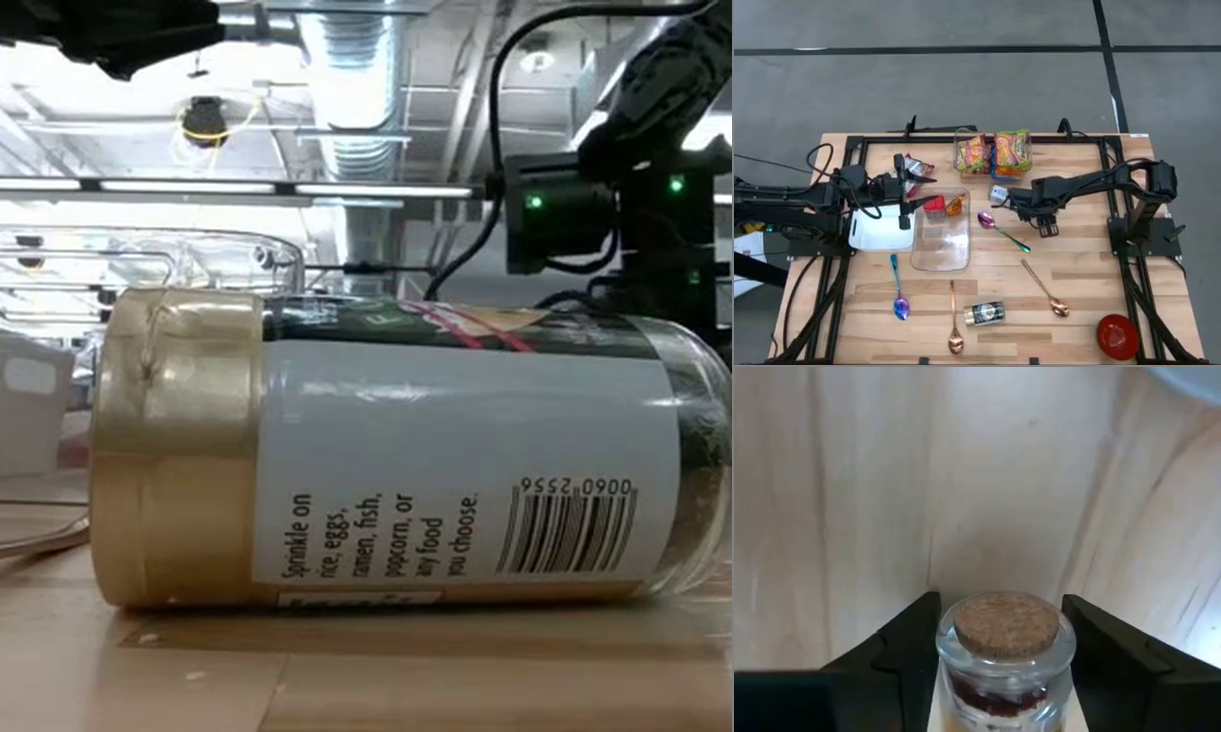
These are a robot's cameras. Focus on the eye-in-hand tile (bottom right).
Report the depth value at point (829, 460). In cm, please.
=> 7.7 centimetres
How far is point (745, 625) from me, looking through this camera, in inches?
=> 3.6 inches
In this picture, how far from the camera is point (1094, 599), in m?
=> 0.114 metres
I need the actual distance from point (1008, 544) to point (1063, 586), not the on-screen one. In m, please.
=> 0.026 metres
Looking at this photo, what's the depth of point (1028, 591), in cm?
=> 10.6 centimetres
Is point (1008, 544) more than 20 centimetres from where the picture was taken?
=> no
